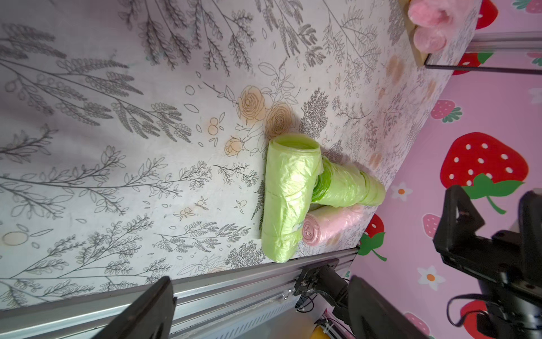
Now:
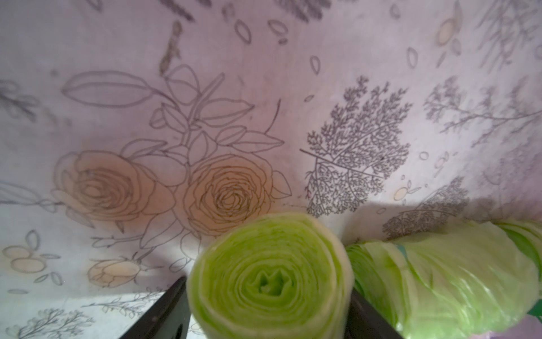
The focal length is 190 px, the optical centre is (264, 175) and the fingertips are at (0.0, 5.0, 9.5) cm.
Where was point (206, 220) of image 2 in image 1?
[269, 129]
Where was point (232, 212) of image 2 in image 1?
[277, 128]
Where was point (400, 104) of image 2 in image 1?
[326, 100]
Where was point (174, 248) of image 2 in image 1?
[256, 141]
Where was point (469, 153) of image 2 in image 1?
[342, 129]
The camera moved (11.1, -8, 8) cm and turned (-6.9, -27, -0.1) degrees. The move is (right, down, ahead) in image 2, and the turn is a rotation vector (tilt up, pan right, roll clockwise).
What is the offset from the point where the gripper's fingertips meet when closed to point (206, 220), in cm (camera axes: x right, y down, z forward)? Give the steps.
Match in image 1: (269, 129)
Lens distortion: small
Without the rotation = (269, 129) rotated by (6.9, 27, 0.1) degrees = (370, 95)
Shift in x = 370 − 206 = 164 px
Pixels from centre = 370 − 264 = 106 px
Depth = (focal length × move right − pixels from centre × move ahead) / shift = (190 × 11.1 − 106 × 8) / 164 = (2109 − 848) / 164 = 1261 / 164 = 7.7 cm
Right of the camera = (x − centre x) × depth / focal length = (206 − 264) × 7.7 / 190 = -2.4 cm
Down from the camera = (y − centre y) × depth / focal length = (220 − 175) × 7.7 / 190 = 1.8 cm
Offset = (right, down, depth) − fingertips = (-2.4, 1.8, 7.7) − (0.0, 5.0, 9.5) = (-2.4, -3.2, -1.8) cm
Between the fingers? no
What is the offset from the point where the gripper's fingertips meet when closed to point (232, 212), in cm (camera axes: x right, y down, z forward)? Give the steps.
Match in image 1: (277, 128)
Lens distortion: small
Without the rotation = (277, 128) rotated by (6.9, 27, 0.1) degrees = (381, 92)
Shift in x = 381 − 232 = 149 px
Pixels from centre = 381 − 264 = 117 px
Depth = (focal length × move right − pixels from centre × move ahead) / shift = (190 × 11.1 − 117 × 8) / 149 = (2109 − 936) / 149 = 1173 / 149 = 7.9 cm
Right of the camera = (x − centre x) × depth / focal length = (232 − 264) × 7.9 / 190 = -1.3 cm
Down from the camera = (y − centre y) × depth / focal length = (212 − 175) × 7.9 / 190 = 1.5 cm
Offset = (right, down, depth) − fingertips = (-1.3, 1.5, 7.9) − (0.0, 5.0, 9.5) = (-1.3, -3.5, -1.6) cm
Between the fingers? no
